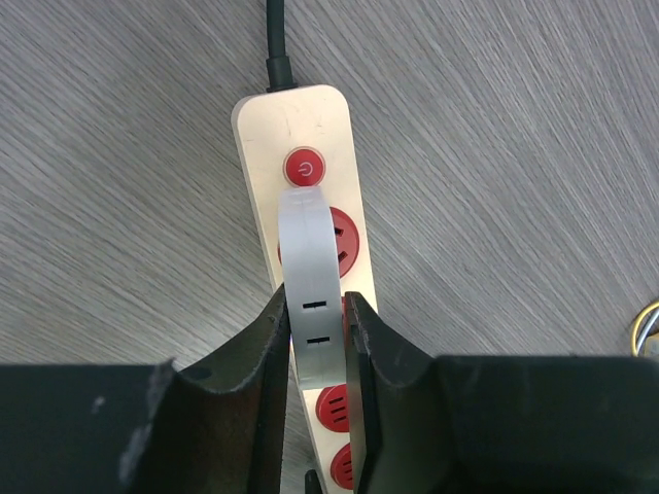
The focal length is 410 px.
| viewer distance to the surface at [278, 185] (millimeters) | 166 |
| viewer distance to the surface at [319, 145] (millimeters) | 164 |
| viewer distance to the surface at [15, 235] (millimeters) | 169 |
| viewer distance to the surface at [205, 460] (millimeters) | 53 |
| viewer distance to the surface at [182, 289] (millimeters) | 196 |
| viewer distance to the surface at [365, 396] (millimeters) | 87 |
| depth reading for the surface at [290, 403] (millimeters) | 236 |
